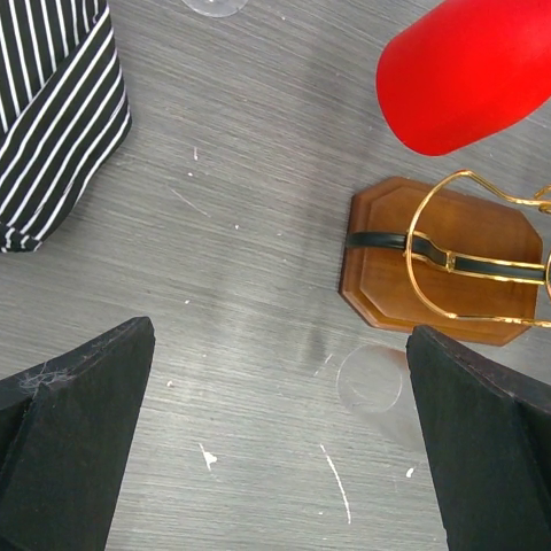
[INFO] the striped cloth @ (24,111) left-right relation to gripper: left
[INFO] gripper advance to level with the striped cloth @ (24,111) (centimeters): 19.3
